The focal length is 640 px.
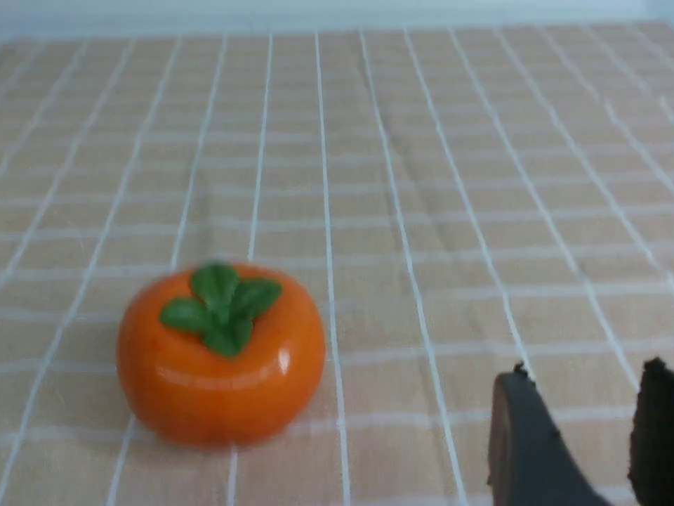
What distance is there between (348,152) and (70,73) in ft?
1.06

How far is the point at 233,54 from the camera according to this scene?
0.67 meters

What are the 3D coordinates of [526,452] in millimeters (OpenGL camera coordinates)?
(26, -27, -86)

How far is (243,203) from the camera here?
0.44 m

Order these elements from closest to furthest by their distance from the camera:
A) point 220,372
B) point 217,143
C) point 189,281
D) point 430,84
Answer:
1. point 220,372
2. point 189,281
3. point 217,143
4. point 430,84

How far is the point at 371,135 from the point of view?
0.52m

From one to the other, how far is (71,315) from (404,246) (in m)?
0.20

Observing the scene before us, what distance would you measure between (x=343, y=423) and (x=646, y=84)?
0.47 metres

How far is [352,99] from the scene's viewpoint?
57.6 centimetres

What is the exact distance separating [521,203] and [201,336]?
261mm

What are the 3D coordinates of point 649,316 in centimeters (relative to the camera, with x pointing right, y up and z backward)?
(16.8, -3.4, -34.3)

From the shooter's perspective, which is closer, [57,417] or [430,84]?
[57,417]

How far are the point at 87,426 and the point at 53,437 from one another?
0.01 meters

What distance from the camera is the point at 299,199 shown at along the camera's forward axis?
0.45 metres

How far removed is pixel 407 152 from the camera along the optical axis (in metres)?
0.49

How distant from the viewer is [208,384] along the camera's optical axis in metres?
0.25

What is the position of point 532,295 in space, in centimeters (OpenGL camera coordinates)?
(11.0, -2.4, -35.9)

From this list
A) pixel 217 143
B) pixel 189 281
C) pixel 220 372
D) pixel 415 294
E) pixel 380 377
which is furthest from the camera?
pixel 217 143

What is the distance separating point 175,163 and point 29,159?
116mm

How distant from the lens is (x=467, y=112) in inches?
21.60

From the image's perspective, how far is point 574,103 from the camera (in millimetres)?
556

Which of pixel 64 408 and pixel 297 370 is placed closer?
pixel 297 370
